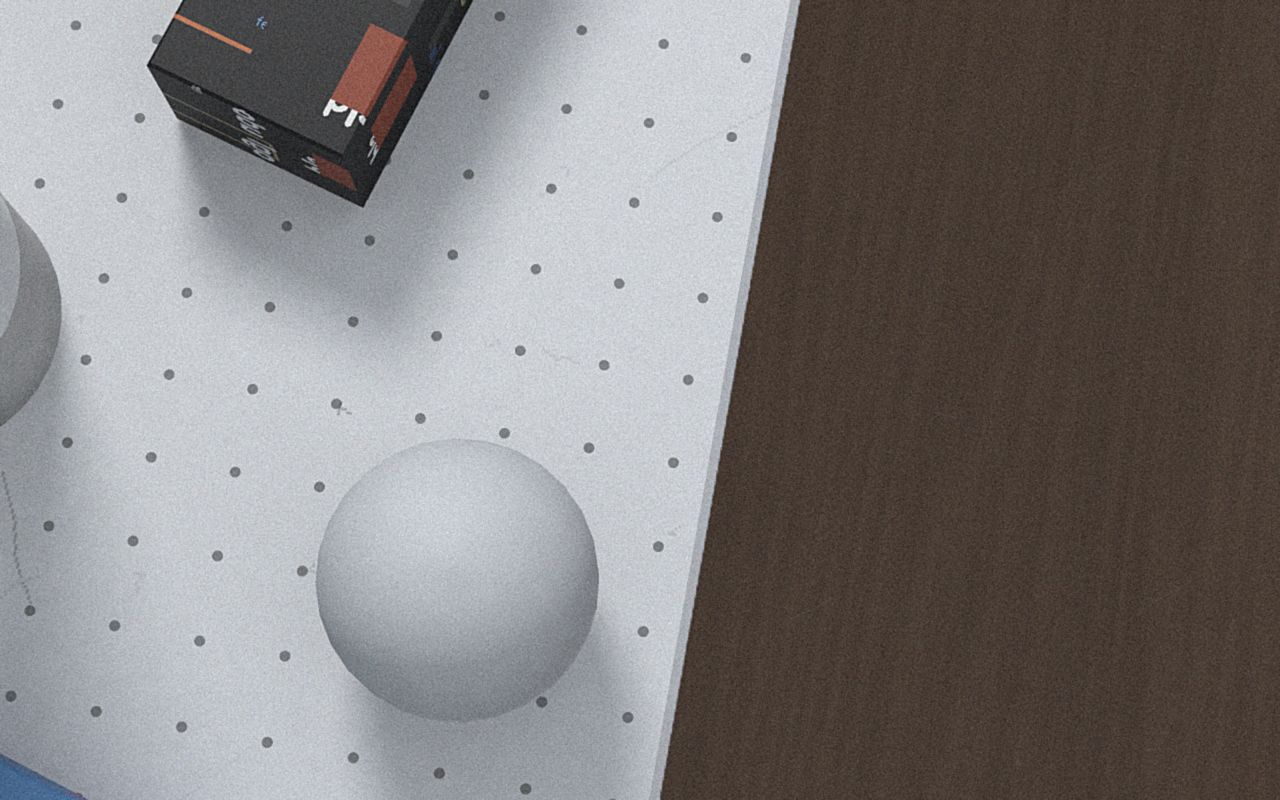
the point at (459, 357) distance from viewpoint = 23.3 inches
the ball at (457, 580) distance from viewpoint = 20.7 inches
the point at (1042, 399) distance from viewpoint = 58.9 inches
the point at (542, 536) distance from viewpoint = 21.0 inches
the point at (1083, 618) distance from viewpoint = 58.0 inches
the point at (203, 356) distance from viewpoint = 23.3 inches
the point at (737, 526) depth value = 58.4 inches
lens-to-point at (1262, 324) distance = 59.2 inches
